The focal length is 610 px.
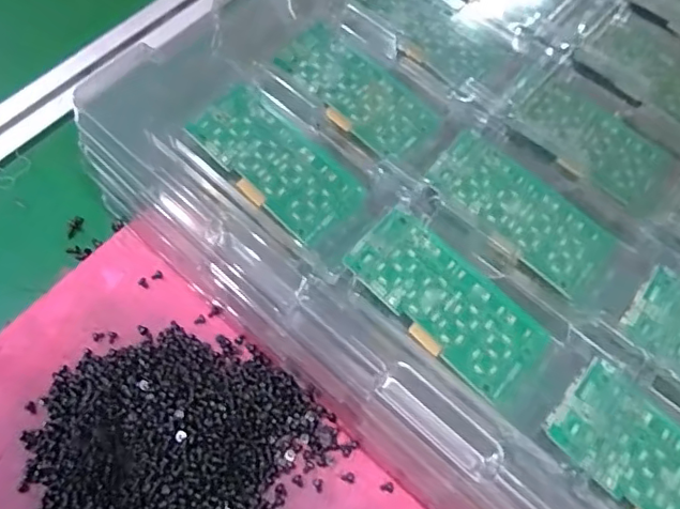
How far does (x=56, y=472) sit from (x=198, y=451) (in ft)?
0.239

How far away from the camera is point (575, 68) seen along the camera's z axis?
377 mm

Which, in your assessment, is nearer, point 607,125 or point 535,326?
point 535,326

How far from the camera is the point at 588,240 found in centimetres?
33.3

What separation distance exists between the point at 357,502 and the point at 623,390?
0.135 m

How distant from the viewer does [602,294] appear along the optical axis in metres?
0.319

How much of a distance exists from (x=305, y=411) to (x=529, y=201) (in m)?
0.161

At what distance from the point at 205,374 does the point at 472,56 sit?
0.243 metres

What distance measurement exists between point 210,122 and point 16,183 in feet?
0.497

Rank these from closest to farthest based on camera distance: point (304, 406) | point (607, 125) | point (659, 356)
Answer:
1. point (659, 356)
2. point (304, 406)
3. point (607, 125)

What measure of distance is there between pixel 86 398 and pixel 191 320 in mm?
70

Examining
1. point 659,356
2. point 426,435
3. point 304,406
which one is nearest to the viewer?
point 426,435

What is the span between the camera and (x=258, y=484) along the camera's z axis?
31.1 centimetres

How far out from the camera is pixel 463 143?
1.120 feet

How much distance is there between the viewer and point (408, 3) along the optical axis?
377 mm

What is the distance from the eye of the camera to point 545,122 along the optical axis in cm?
35.3

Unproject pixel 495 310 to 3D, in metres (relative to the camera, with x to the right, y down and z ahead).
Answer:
(0.072, 0.026, 0.304)

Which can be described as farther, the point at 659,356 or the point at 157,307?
the point at 157,307

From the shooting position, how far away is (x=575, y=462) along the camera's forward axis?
0.894ft

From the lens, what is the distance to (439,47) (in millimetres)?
371

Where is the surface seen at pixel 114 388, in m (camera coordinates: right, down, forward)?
(-0.120, 0.071, 0.312)

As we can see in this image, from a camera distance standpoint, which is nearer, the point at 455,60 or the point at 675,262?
the point at 675,262

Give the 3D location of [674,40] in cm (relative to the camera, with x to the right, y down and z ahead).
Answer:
(20.1, -13.2, 39.8)
